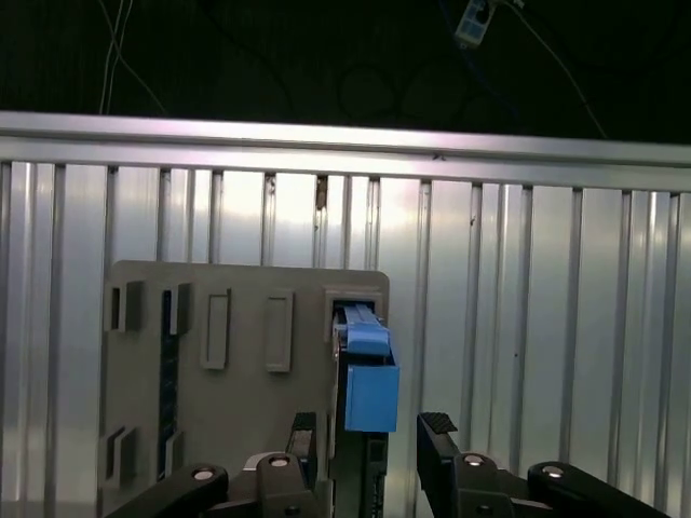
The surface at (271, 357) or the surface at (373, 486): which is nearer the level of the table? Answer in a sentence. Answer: The one that's lower is the surface at (271, 357).
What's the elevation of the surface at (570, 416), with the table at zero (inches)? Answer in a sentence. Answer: The surface at (570, 416) is 0.0 inches above the table.
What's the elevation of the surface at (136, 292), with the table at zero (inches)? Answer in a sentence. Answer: Relative to the table, the height of the surface at (136, 292) is 0.8 inches.
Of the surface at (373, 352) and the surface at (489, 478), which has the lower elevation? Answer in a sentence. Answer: Of the surface at (373, 352) and the surface at (489, 478), the surface at (373, 352) is lower.
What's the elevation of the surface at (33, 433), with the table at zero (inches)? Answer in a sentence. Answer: Relative to the table, the height of the surface at (33, 433) is 0.0 inches.
